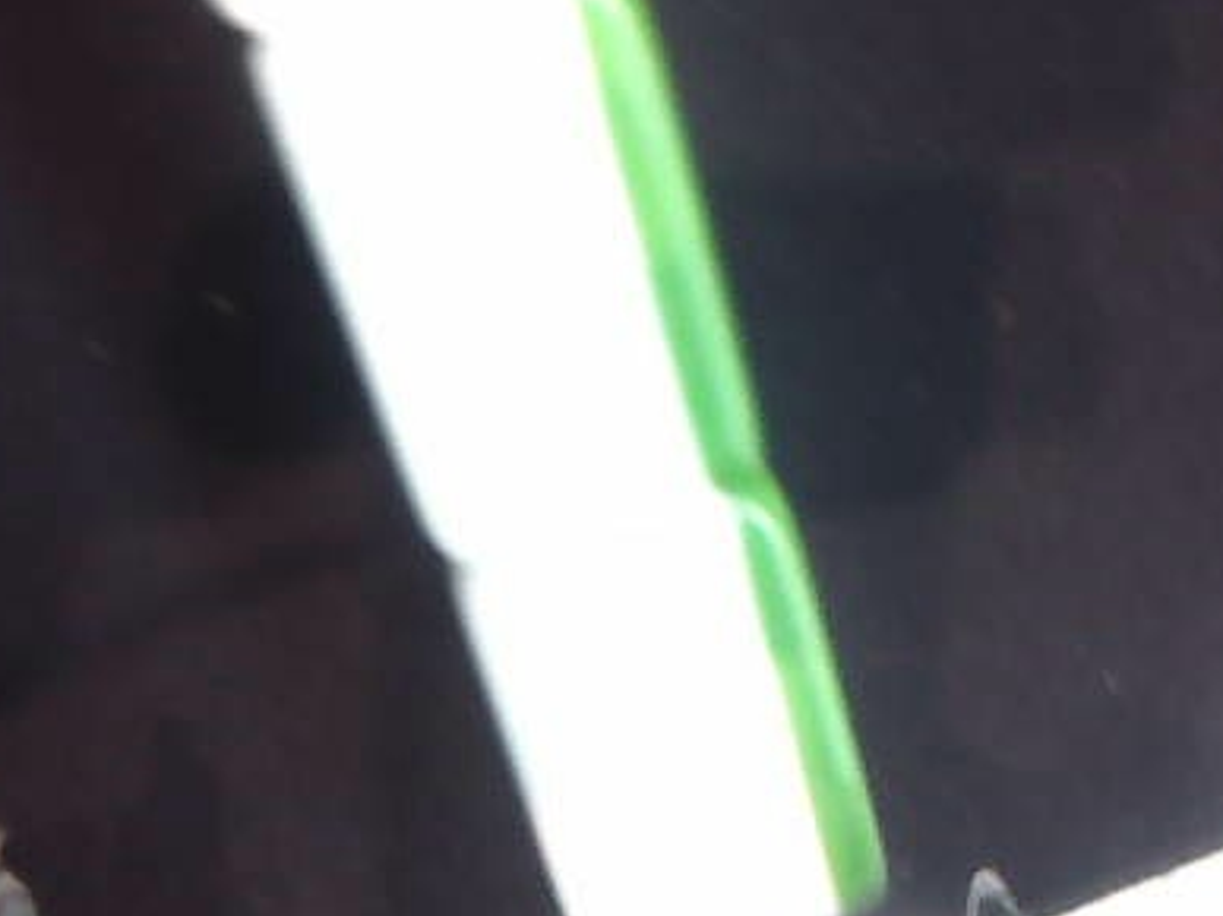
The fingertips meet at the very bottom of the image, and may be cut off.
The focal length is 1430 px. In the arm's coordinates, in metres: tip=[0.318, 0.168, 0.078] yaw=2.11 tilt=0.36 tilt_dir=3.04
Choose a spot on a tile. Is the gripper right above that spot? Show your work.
Tile: pixel (693, 851)
Where the gripper would land: (448, 628)
Error right in the picture ≈ 0.013 m
Error up in the picture ≈ 0.005 m (as if seen from straight overhead; perspective puts the point's pixel below the landing spot)
Picture right, in the arm's axes = (cos(yaw), sin(yaw)) = (cos(2.11), sin(2.11)) = (-0.513, 0.858)
Picture up, in the arm's axes = (-sin(yaw), cos(yaw)) = (-0.858, -0.513)
Move = error right × picture right + error up × picture up = 0.013 × (-0.513, 0.858) + 0.005 × (-0.858, -0.513) = (-0.011, 0.009) m
New position = tip + move = (0.318, 0.168) + (-0.011, 0.009) = (0.307, 0.177) m
Length of the move = √((-0.011)² + 0.009²) = 0.014 m
Lined up (within 0.02 m)? 0.014 < 0.02, so yes
